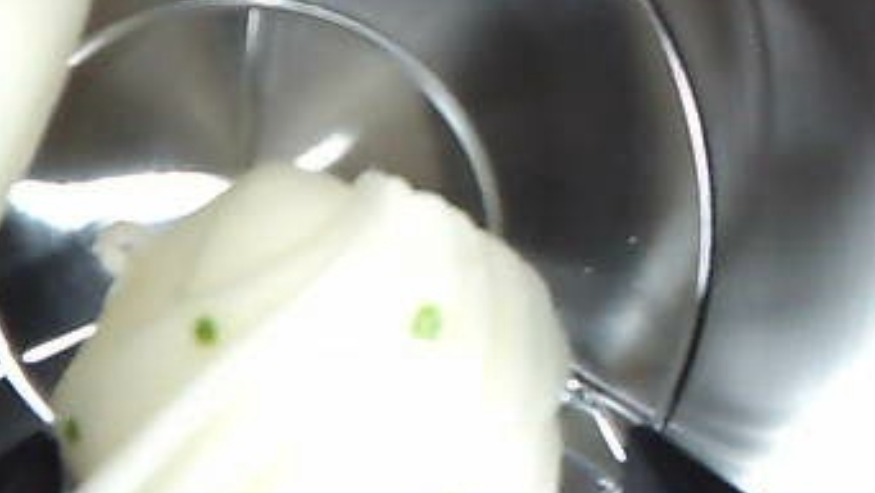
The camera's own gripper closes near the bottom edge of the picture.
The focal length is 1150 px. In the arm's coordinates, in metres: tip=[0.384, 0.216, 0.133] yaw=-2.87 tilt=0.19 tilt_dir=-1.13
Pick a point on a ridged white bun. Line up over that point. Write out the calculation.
Ridged white bun: at (293, 350)
Where the gripper would land: (348, 469)
Error right in the picture ≈ -0.005 m
Error up in the picture ≈ 0.020 m
Picture right, in the arm's axes = (cos(yaw), sin(yaw)) = (cos(-2.87), sin(-2.87)) = (-0.963, -0.268)
Picture up, in the arm's axes = (-sin(yaw), cos(yaw)) = (0.268, -0.963)
Move = error right × picture right + error up × picture up = -0.005 × (-0.963, -0.268) + 0.020 × (0.268, -0.963) = (0.010, -0.018) m
Target = tip + move = (0.384, 0.216) + (0.010, -0.018) = (0.394, 0.198) m
Distance to move = √(0.010² + (-0.018)²) = 0.021 m
Lined up before the move (within 0.02 m)? 0.021 ≥ 0.02, so no
